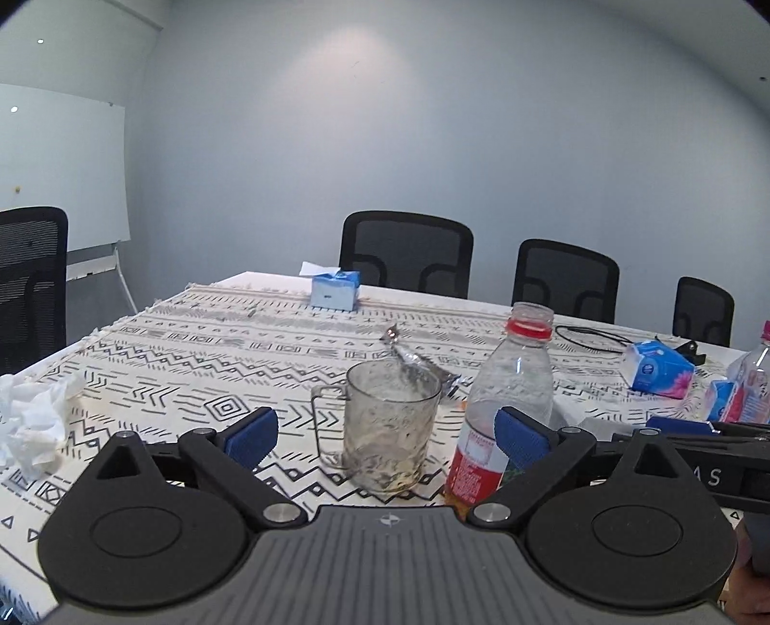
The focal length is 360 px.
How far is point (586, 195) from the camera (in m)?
1.66
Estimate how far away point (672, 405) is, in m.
0.48
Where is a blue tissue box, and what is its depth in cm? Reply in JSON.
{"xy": [335, 289], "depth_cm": 79.6}
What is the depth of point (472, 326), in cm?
81.8
